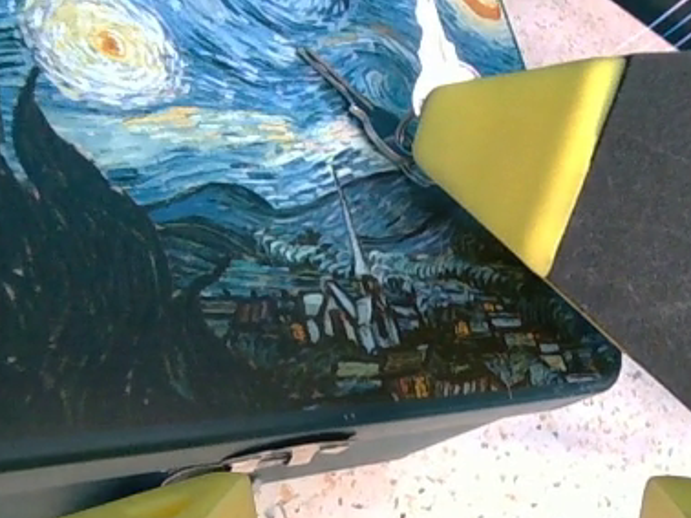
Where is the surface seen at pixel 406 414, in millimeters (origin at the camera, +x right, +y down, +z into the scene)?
(10, 25, 112)

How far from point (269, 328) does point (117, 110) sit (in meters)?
0.039

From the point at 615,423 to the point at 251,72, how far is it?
8.31 inches

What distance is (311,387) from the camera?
0.345ft

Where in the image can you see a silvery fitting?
(269, 458)

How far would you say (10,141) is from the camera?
9.7 centimetres

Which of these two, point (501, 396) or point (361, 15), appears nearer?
point (501, 396)

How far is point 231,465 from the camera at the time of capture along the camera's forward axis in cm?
10.8

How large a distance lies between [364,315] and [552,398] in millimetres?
44

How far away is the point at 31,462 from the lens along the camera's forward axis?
0.084 meters

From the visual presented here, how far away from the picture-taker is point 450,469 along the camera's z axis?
0.212m

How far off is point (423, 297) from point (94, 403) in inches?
2.26

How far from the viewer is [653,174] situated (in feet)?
0.325

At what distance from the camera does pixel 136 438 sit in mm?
90

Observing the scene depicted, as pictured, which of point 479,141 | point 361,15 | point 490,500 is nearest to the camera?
point 479,141

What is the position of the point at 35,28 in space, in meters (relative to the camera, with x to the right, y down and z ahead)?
(-0.043, -0.033, 0.106)

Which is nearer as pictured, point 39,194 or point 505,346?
point 39,194

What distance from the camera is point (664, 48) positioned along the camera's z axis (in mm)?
502
